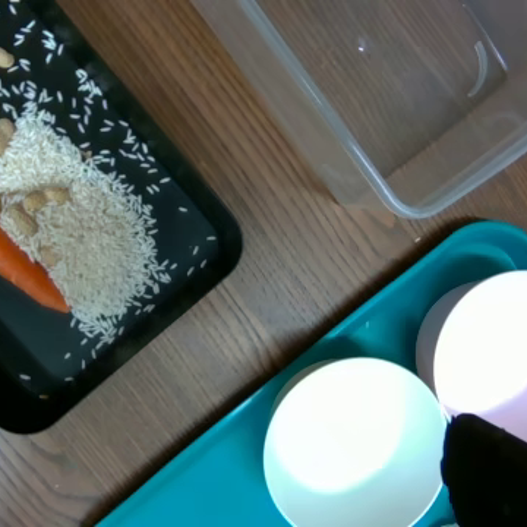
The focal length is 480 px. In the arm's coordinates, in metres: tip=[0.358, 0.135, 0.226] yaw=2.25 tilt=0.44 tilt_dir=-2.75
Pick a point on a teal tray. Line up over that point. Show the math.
Teal tray: at (207, 491)
Spot straight below the gripper: (173, 302)
Offset right in the image ≈ 0.024 m
Offset up in the image ≈ -0.133 m
Image right, in the arm's axes = (cos(yaw), sin(yaw)) = (cos(2.25), sin(2.25)) = (-0.628, 0.778)
Image up, in the arm's axes = (-sin(yaw), cos(yaw)) = (-0.778, -0.628)
Move = offset right × image right + offset up × image up = 0.024 × (-0.628, 0.778) + (-0.133) × (-0.778, -0.628) = (0.088, 0.102) m
New position = tip + move = (0.358, 0.135) + (0.088, 0.102) = (0.446, 0.237) m
Distance to move = √(0.088² + 0.102²) = 0.135 m
Lined up to begin with (within 0.02 m)? 0.135 ≥ 0.02, so no
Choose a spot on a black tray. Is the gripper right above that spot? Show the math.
Black tray: at (2, 343)
Spot straight below the gripper: (173, 302)
Offset right in the image ≈ -0.112 m
Offset up in the image ≈ -0.028 m
Image right, in the arm's axes = (cos(yaw), sin(yaw)) = (cos(2.25), sin(2.25)) = (-0.628, 0.778)
Image up, in the arm's axes = (-sin(yaw), cos(yaw)) = (-0.778, -0.628)
Move = offset right × image right + offset up × image up = -0.112 × (-0.628, 0.778) + (-0.028) × (-0.778, -0.628) = (0.092, -0.070) m
New position = tip + move = (0.358, 0.135) + (0.092, -0.070) = (0.450, 0.065) m
Distance to move = √(0.092² + (-0.070)²) = 0.116 m
Lined up (within 0.02 m)? 0.116 ≥ 0.02, so no
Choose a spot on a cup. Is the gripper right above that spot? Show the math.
Cup: at (513, 352)
Spot straight below the gripper: (173, 302)
Offset right in the image ≈ 0.238 m
Offset up in the image ≈ -0.036 m
Image right, in the arm's axes = (cos(yaw), sin(yaw)) = (cos(2.25), sin(2.25)) = (-0.628, 0.778)
Image up, in the arm's axes = (-sin(yaw), cos(yaw)) = (-0.778, -0.628)
Move = offset right × image right + offset up × image up = 0.238 × (-0.628, 0.778) + (-0.036) × (-0.778, -0.628) = (-0.121, 0.208) m
New position = tip + move = (0.358, 0.135) + (-0.121, 0.208) = (0.237, 0.343) m
Distance to move = √((-0.121)² + 0.208²) = 0.241 m
Lined up (within 0.02 m)? 0.241 ≥ 0.02, so no
